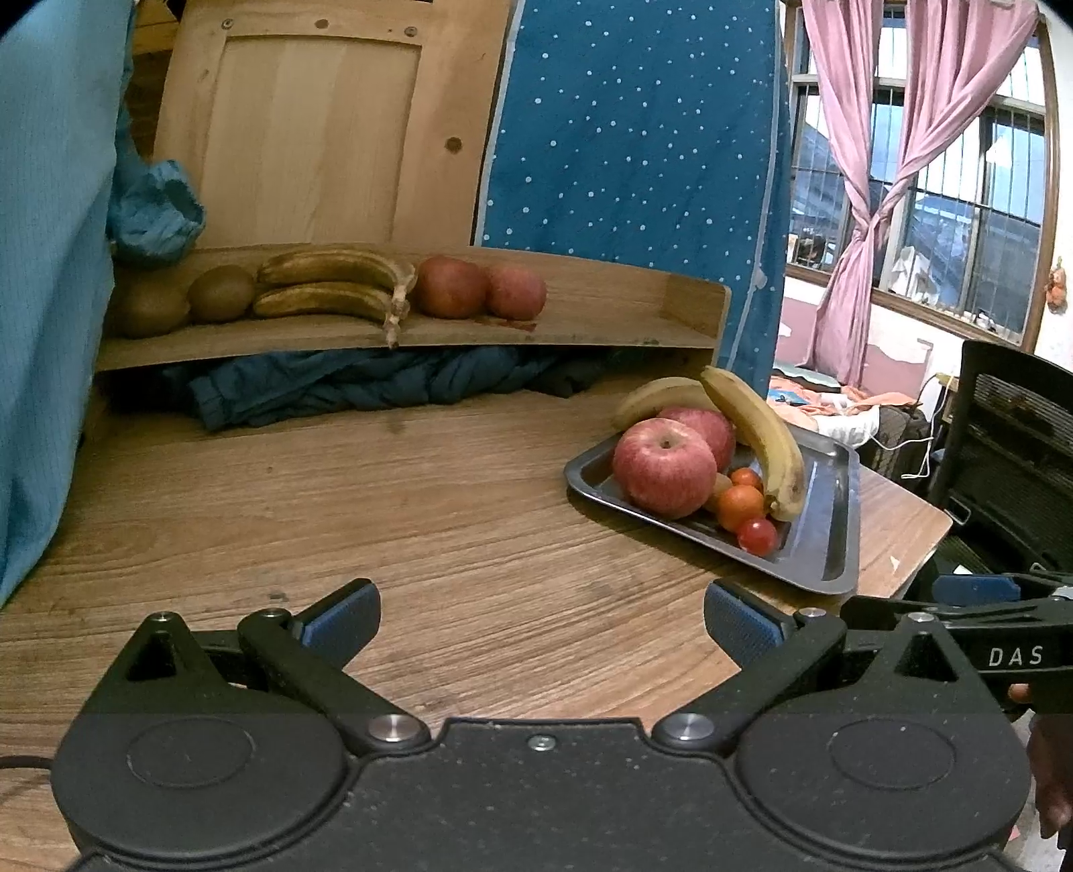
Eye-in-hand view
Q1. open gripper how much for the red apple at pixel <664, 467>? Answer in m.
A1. roughly 0.07 metres

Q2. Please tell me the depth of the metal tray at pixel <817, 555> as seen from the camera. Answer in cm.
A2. roughly 29 centimetres

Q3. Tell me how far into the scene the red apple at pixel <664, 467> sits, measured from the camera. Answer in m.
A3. roughly 0.28 metres

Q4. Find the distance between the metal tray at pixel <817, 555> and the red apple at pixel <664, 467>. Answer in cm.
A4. roughly 13 centimetres

